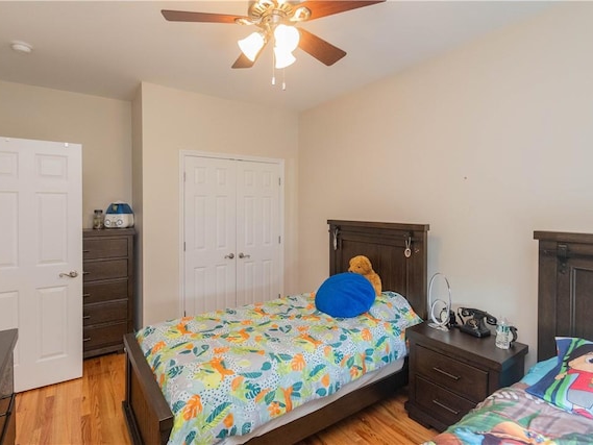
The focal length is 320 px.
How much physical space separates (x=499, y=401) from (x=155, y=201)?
9.96 feet

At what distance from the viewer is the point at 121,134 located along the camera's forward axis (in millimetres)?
3558

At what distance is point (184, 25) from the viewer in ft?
6.87

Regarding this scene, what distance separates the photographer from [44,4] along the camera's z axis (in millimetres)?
1859

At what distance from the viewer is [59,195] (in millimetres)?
2585

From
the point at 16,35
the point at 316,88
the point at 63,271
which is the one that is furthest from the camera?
the point at 316,88

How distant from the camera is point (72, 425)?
2089mm

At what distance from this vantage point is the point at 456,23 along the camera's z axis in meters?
2.14

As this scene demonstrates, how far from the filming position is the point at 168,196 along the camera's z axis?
10.6 feet

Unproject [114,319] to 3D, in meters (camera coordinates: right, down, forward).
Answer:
(-1.79, 0.95, 3.09)

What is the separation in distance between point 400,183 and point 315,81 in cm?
126

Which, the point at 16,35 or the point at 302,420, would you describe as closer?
the point at 302,420

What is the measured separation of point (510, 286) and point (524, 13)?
5.70 ft

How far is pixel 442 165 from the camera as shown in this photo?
258cm

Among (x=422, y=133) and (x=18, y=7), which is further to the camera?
(x=422, y=133)

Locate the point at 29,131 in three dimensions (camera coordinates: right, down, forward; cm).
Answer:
(-265, -90, 310)

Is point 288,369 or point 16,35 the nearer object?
point 288,369

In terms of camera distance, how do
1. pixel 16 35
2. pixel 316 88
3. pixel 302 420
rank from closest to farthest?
pixel 302 420
pixel 16 35
pixel 316 88

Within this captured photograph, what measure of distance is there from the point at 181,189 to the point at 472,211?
8.72 feet

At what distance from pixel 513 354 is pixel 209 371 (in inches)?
67.4

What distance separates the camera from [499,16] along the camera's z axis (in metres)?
2.08

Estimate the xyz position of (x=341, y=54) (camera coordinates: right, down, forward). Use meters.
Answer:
(0.26, -0.98, 1.88)

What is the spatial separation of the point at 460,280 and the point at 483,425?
136 cm
